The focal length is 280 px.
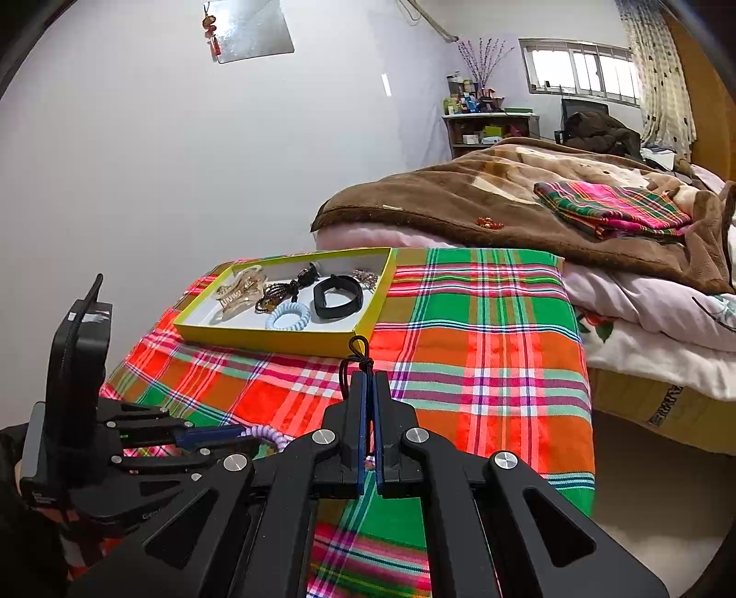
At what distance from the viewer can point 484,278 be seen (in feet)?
0.973

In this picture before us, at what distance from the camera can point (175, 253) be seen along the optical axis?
34.02 inches

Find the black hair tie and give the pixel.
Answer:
[354,364]

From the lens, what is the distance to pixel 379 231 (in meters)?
0.508

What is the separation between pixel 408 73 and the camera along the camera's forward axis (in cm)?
143.3

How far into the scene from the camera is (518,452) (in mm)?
142

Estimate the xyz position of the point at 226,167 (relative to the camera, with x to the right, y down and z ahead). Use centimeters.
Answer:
(-54.3, -55.3, 90.8)

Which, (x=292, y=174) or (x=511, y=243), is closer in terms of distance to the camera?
(x=511, y=243)

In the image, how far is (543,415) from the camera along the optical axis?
15.5 cm

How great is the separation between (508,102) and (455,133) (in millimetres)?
605

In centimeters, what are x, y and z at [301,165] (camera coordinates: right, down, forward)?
(-29.3, -65.5, 115.1)

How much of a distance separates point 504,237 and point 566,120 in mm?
2061

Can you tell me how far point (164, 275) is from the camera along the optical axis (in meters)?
0.851

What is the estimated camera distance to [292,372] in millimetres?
252

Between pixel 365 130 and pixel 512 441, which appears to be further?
pixel 365 130

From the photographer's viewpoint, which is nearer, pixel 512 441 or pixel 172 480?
pixel 172 480

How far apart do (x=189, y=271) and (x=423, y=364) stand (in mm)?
1022

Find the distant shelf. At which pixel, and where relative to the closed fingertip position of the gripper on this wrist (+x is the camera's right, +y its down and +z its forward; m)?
(488, 122), offset (0.978, -1.526, 1.618)

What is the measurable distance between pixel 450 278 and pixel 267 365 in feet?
0.711
